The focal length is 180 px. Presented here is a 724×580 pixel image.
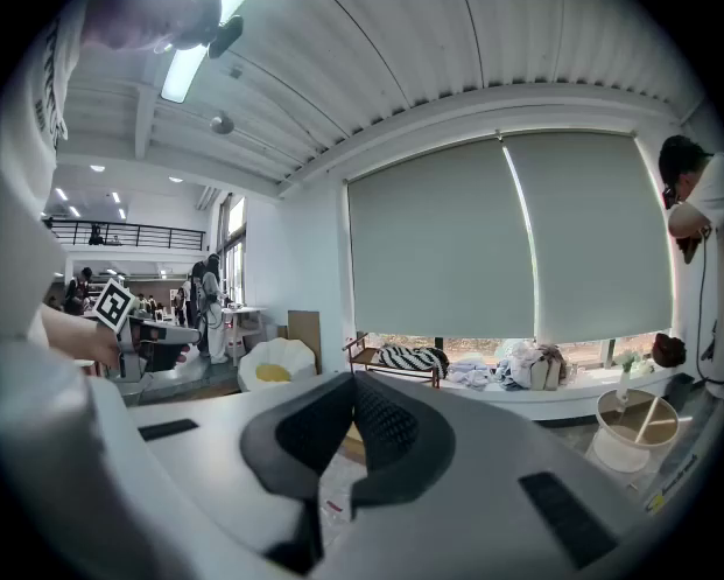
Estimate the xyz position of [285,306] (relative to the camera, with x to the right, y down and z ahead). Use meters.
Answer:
(-1.114, 0.239, 2.424)

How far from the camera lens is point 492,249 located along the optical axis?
1.24 m

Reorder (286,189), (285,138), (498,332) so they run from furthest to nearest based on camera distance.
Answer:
(286,189) > (285,138) > (498,332)

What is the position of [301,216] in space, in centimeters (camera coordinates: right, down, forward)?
(-80.2, -97.5, 216.2)

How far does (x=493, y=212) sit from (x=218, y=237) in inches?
304.54

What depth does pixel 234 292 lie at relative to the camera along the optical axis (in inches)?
169.73

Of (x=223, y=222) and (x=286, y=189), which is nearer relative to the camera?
(x=286, y=189)

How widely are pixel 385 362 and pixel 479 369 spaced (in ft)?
2.82

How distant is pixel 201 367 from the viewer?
5.984 ft

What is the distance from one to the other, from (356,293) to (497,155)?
1965mm

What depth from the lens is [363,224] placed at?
1889mm

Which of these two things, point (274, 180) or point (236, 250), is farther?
point (236, 250)

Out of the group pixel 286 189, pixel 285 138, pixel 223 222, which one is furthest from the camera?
pixel 223 222

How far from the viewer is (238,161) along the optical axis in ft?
5.48

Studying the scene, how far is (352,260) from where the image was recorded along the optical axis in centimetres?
199.5

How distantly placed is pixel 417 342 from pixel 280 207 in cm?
271.7

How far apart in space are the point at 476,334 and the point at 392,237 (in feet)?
3.89

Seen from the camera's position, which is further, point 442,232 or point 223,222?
point 223,222

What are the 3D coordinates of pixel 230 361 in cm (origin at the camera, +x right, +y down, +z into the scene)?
(-193.8, 106.1, 213.8)

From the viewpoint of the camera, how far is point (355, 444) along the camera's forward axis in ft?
2.60

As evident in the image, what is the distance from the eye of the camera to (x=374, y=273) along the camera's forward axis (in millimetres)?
1847

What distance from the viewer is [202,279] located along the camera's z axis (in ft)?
6.30

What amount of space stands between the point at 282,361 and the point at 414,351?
5.221 ft
